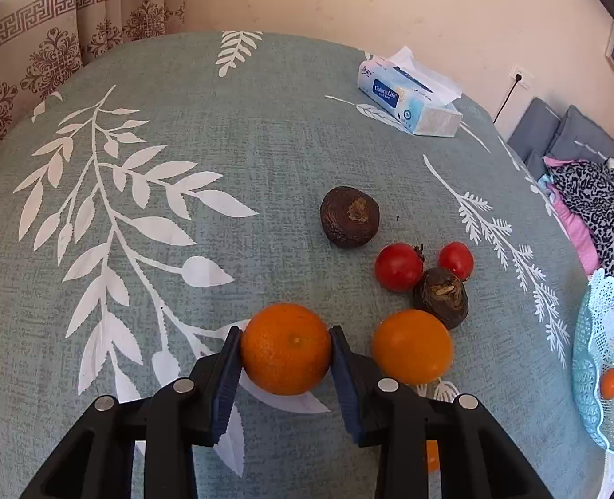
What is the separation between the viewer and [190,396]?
6.6 cm

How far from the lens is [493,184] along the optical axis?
27.9 cm

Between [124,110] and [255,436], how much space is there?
11.45 inches

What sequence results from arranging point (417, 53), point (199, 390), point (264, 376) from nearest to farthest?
point (199, 390) → point (264, 376) → point (417, 53)

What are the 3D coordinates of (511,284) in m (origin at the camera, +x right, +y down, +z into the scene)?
(0.183, 0.028, 0.192)

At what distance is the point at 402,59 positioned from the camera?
0.969ft

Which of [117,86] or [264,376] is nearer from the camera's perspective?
[264,376]

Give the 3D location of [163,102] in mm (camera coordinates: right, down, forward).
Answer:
(-140, -151, 217)

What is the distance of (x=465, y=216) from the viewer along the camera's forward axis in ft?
0.725

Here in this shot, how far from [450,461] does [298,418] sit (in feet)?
0.250

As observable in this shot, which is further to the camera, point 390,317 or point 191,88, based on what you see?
point 191,88

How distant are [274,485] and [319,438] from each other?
0.103ft

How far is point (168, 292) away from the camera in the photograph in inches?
5.00

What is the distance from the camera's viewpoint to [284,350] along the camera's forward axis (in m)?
0.097

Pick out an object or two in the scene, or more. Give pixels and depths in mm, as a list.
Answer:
- teal tablecloth (155, 326): 115 mm
- tissue box (410, 97): 258 mm
- orange (286, 356): 96 mm

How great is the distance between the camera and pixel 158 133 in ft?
0.621

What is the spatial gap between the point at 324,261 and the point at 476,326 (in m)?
0.119

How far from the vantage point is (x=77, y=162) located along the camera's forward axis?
0.153 m
